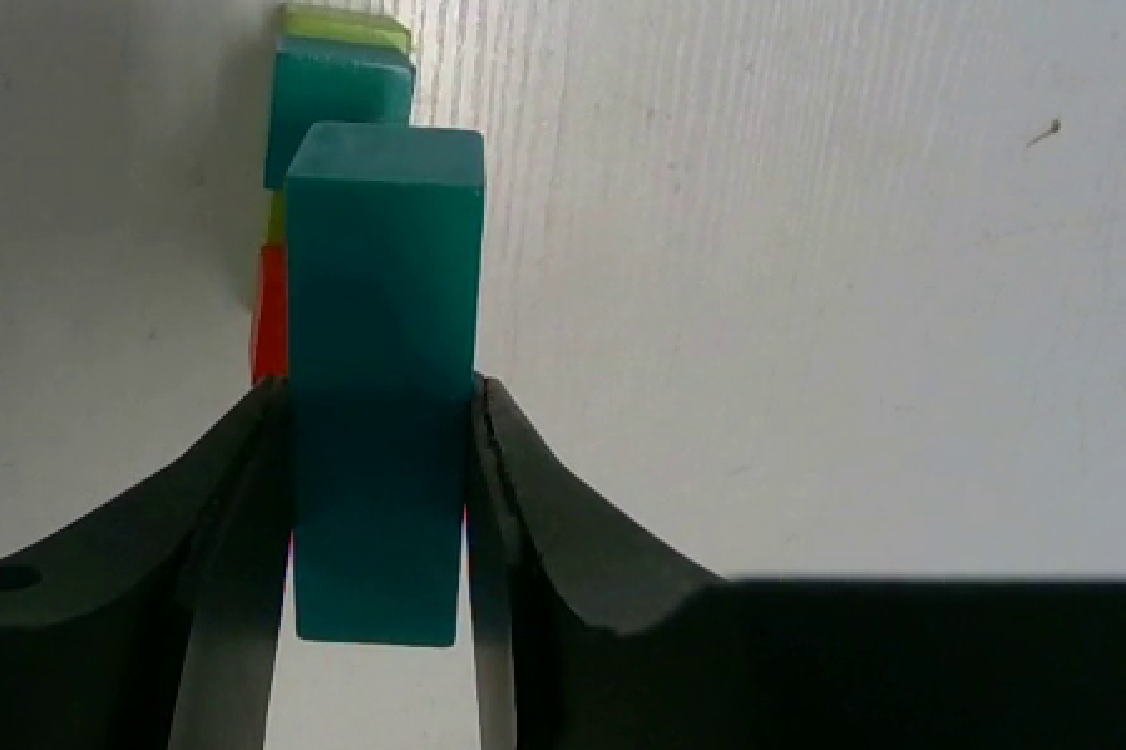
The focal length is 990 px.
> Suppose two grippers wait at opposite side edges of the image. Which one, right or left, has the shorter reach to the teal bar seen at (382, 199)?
Left.
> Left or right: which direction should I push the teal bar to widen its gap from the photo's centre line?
Left.
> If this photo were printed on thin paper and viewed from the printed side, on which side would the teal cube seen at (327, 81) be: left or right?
Left.
